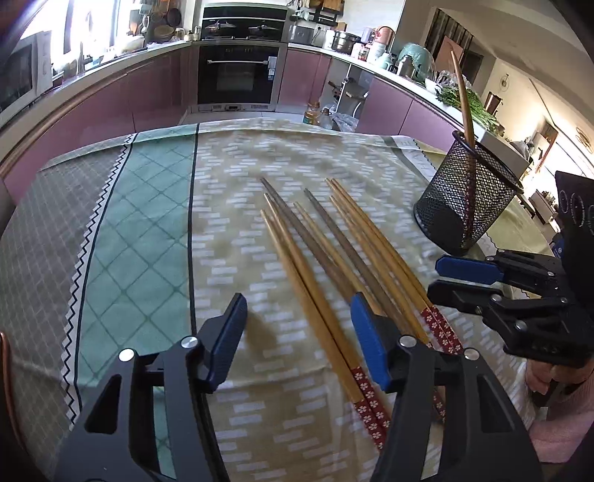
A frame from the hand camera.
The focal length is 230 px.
the oven at (238, 74) depth: 1716mm
depth of the tablecloth at (148, 241): 136mm
distance from camera to the point at (488, 238): 230mm
